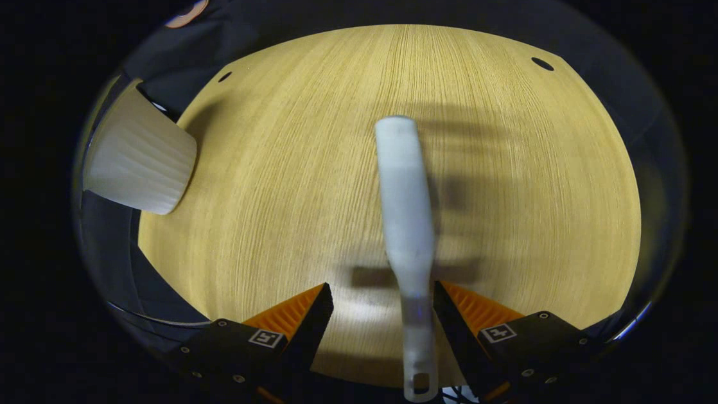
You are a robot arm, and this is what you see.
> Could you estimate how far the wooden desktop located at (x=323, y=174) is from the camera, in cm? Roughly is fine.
Roughly 22 cm.
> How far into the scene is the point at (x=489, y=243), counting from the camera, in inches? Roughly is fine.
6 in, roughly.
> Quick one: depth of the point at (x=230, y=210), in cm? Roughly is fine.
Estimated at 25 cm.
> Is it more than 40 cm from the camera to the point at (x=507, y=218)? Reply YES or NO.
NO.
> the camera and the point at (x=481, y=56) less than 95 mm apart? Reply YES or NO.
NO.
